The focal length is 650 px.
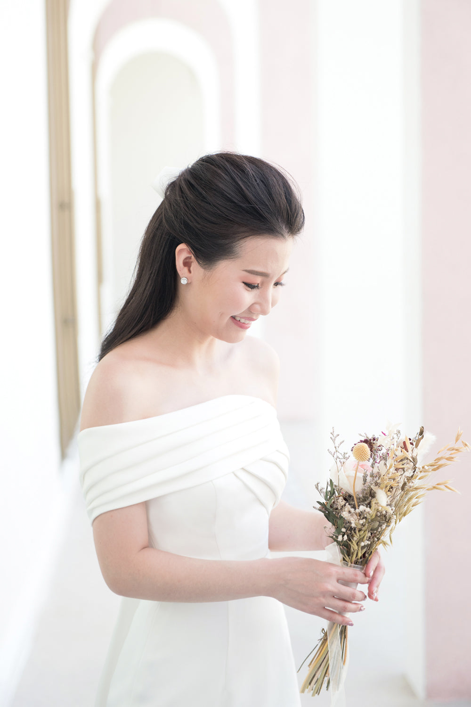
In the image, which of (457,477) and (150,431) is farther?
(457,477)

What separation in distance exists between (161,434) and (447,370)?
49.6 inches

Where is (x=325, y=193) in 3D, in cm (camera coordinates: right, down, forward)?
(52, -92, 371)

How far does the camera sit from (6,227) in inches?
107

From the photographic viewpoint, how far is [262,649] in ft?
4.51

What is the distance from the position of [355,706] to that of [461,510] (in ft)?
2.68

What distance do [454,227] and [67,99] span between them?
3.89 meters

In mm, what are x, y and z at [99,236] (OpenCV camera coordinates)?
(-1703, -1461, 8094)

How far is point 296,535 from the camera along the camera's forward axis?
1494 millimetres

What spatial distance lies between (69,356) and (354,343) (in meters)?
2.56

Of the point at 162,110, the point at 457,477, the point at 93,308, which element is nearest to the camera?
the point at 457,477

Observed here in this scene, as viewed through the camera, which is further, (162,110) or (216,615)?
(162,110)

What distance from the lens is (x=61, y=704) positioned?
2.36 meters

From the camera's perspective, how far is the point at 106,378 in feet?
4.09

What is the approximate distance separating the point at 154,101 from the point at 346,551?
10.2 m

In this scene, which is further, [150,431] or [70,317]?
[70,317]

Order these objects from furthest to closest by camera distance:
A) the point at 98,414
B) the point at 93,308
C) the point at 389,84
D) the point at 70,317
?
the point at 93,308
the point at 70,317
the point at 389,84
the point at 98,414

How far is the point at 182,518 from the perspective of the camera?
50.7 inches

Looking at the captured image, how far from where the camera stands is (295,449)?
18.3 ft

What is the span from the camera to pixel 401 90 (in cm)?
380

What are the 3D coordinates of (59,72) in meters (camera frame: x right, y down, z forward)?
(-1.34, -2.13, 4.89)

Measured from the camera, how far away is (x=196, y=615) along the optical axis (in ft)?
4.49

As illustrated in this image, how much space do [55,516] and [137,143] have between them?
777 centimetres
